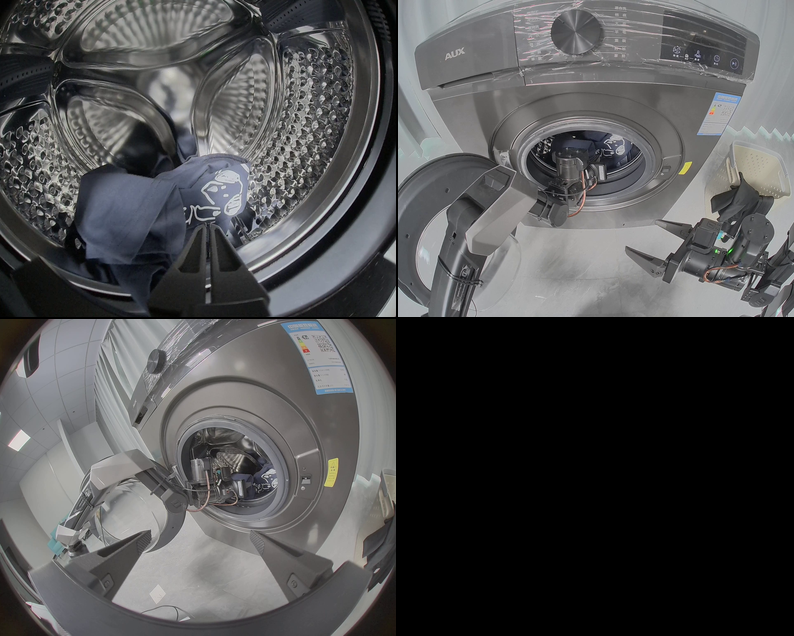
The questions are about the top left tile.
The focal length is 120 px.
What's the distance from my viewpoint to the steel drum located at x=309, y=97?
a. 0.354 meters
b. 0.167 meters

b

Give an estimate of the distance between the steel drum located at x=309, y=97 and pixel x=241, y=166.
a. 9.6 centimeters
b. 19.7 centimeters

b

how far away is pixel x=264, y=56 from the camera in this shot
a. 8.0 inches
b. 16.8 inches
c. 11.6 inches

a

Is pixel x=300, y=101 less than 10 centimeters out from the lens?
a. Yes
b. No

b

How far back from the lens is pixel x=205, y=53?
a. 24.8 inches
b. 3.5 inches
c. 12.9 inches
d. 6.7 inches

d

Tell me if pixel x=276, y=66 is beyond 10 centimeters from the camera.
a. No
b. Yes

b

